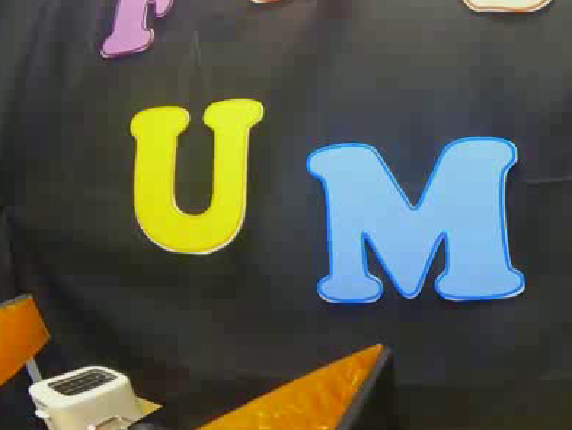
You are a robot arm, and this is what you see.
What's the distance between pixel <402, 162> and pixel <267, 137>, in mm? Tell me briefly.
254 millimetres or so.

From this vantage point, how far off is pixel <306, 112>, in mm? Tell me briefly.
It's about 809 millimetres away.

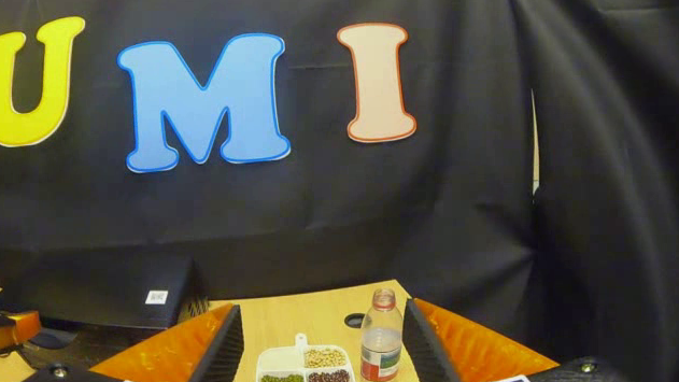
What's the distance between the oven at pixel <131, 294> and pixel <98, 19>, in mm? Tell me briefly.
617 millimetres or so.

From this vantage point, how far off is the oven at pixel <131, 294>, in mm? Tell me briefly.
It's about 436 millimetres away.

